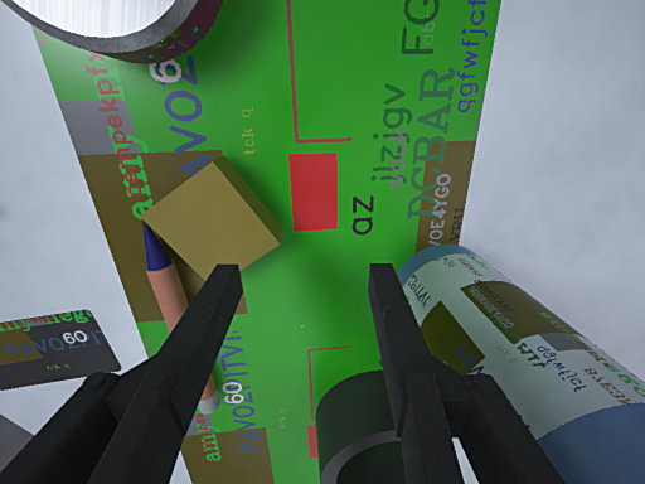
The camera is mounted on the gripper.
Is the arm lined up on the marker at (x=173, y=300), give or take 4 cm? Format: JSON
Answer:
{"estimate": false}
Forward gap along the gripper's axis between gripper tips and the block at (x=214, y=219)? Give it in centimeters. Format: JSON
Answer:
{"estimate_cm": 2.9}
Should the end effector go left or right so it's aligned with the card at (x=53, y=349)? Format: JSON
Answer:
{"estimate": "left"}
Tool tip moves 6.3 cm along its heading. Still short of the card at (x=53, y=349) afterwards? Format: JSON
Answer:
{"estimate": false}
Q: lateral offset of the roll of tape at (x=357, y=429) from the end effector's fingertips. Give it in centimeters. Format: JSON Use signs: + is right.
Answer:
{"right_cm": 3.1}
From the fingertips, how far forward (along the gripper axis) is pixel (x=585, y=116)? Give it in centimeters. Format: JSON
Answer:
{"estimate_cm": 8.1}
